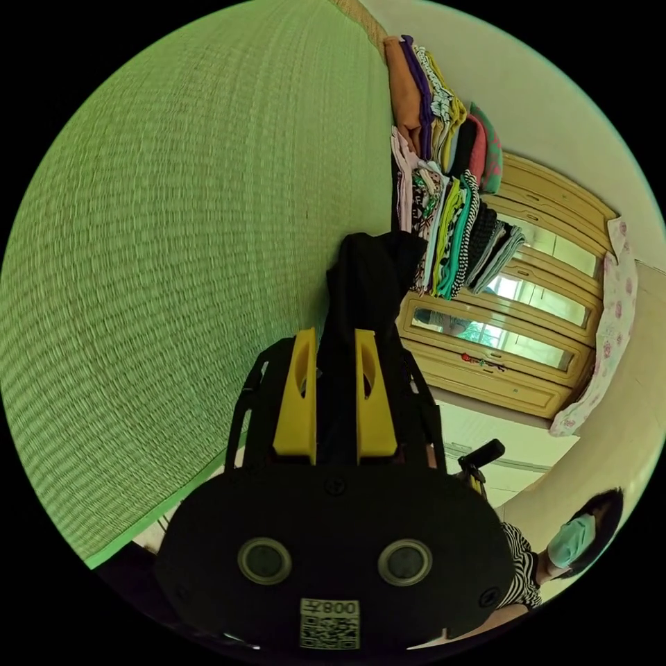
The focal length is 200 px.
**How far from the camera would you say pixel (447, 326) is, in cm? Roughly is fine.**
182 centimeters

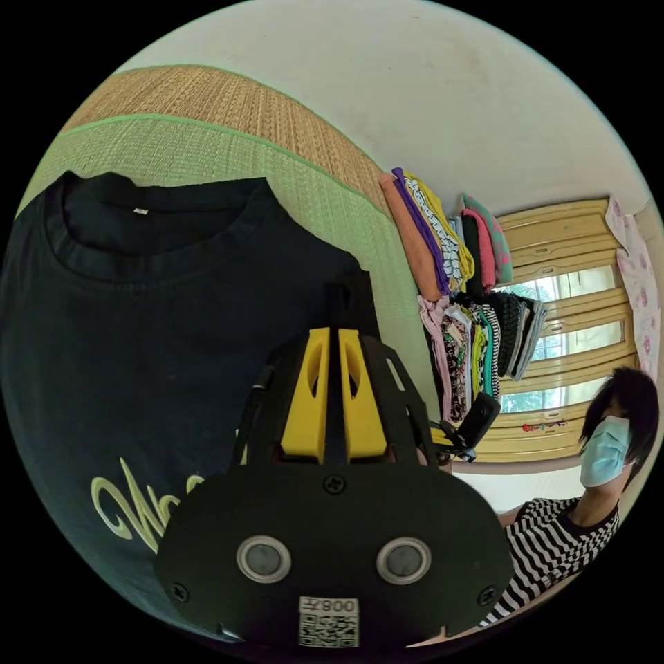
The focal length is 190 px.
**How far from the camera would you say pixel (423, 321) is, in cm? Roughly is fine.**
75 centimeters

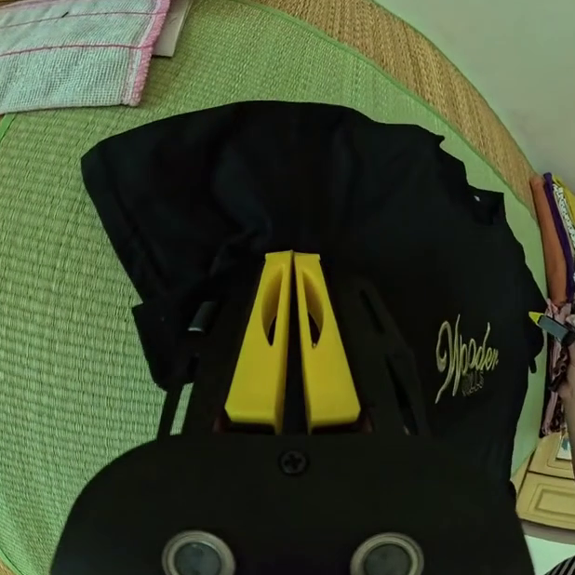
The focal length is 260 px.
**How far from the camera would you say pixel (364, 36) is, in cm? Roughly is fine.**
38 centimeters

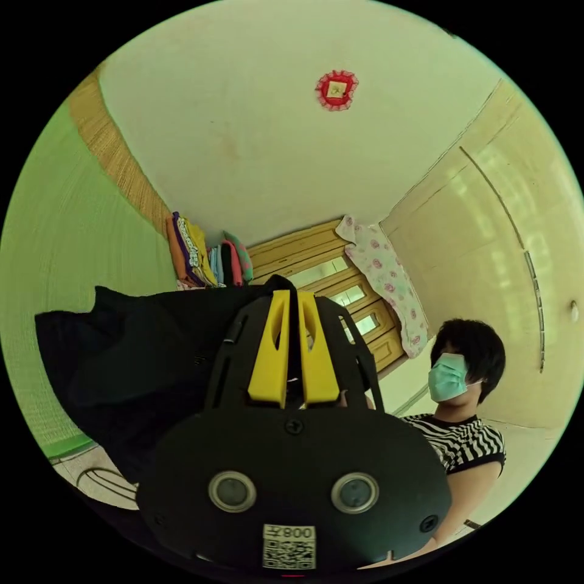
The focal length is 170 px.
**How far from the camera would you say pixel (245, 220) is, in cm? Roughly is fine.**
190 centimeters

